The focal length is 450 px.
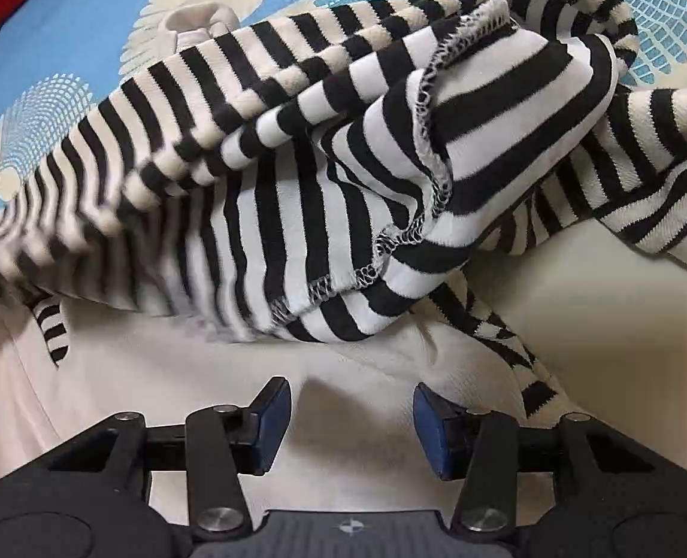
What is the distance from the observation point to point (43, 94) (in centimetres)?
31.6

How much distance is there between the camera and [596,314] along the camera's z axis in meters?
0.150

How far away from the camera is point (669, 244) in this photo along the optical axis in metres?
0.134

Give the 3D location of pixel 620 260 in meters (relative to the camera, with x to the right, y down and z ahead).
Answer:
(0.109, -0.008, 0.151)

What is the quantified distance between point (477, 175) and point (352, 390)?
0.083m

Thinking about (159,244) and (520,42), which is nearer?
(520,42)

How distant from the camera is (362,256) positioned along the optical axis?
0.139m

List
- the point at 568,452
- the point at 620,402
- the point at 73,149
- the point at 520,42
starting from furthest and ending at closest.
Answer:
1. the point at 73,149
2. the point at 620,402
3. the point at 520,42
4. the point at 568,452

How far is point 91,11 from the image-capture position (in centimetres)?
33.1

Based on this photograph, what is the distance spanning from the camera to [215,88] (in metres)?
0.149

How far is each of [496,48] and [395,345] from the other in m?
0.098

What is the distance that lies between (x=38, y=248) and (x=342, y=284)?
0.435 feet

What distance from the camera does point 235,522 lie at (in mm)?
56

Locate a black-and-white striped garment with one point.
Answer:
[334,171]

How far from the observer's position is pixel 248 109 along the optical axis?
0.422ft

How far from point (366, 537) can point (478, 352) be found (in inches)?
4.01

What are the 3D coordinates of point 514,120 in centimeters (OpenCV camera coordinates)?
(4.3, -4.0, 10.2)

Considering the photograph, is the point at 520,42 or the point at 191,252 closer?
the point at 520,42
